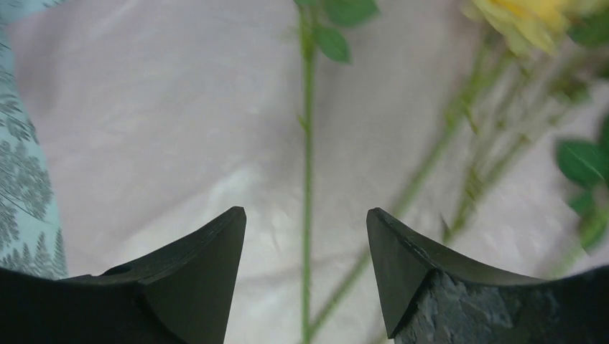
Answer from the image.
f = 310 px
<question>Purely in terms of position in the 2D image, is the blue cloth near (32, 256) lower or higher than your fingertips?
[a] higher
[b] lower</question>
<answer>[b] lower</answer>
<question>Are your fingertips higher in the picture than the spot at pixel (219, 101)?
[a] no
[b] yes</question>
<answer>[a] no</answer>
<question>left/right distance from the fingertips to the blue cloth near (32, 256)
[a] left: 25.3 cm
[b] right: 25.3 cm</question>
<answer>[a] left: 25.3 cm</answer>
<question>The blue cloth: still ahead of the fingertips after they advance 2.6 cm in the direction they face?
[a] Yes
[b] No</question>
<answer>[a] Yes</answer>
